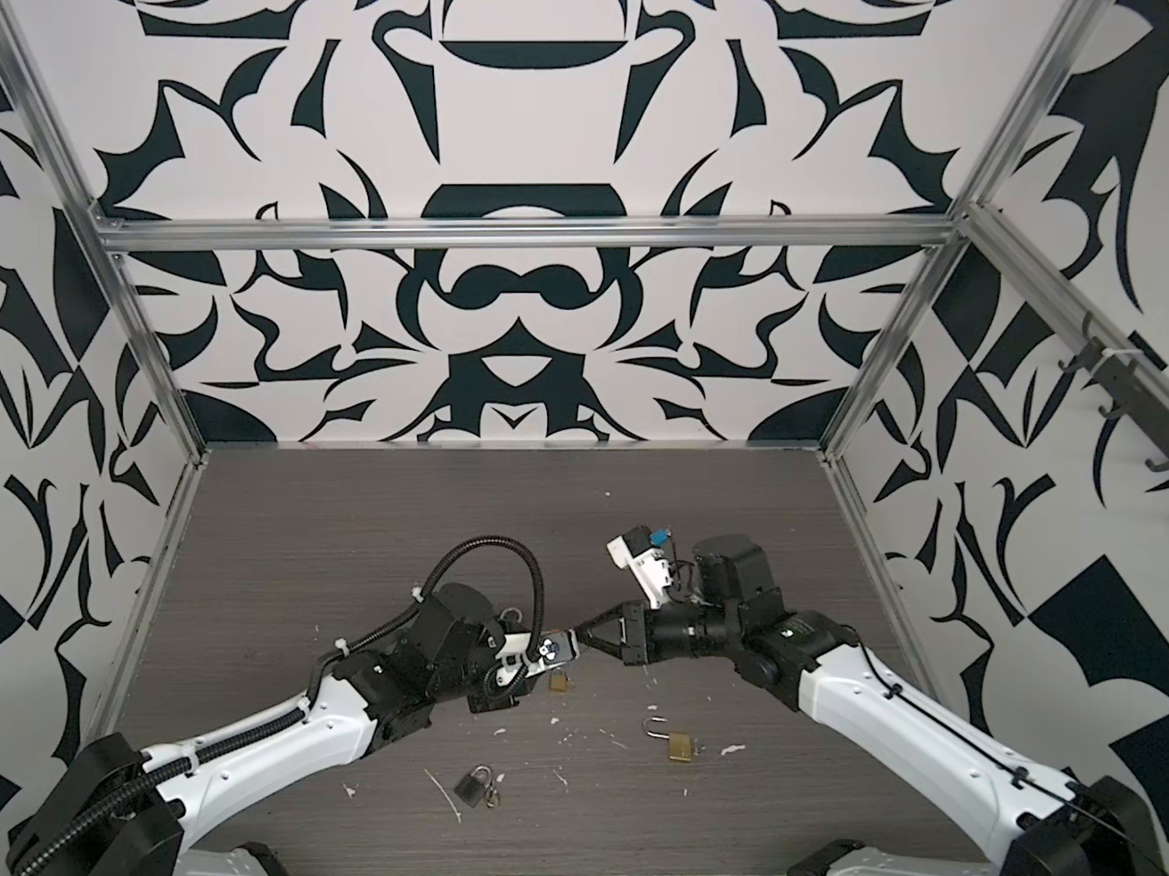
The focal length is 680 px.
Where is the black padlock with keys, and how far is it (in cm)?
(478, 788), 85.0 cm
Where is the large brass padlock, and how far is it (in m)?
(680, 745), 0.882 m
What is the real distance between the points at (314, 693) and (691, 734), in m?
0.557
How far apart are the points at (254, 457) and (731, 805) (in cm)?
97.3
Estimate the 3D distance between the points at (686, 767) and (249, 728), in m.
0.597
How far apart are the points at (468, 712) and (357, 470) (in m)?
0.533
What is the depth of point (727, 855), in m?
0.817
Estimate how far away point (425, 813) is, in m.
0.843
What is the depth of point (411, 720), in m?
0.609
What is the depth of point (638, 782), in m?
0.862
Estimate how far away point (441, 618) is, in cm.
61.3
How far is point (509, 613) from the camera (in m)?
1.018
